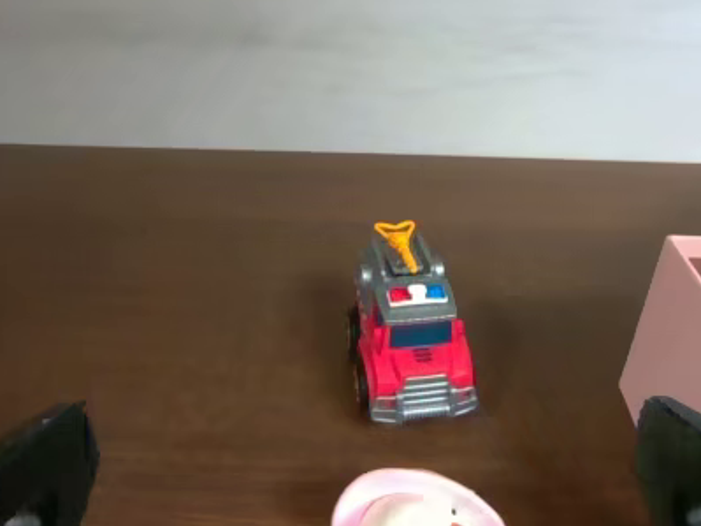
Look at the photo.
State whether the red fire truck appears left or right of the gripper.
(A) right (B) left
A

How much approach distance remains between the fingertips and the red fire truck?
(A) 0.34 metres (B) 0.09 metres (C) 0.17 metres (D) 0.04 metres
C

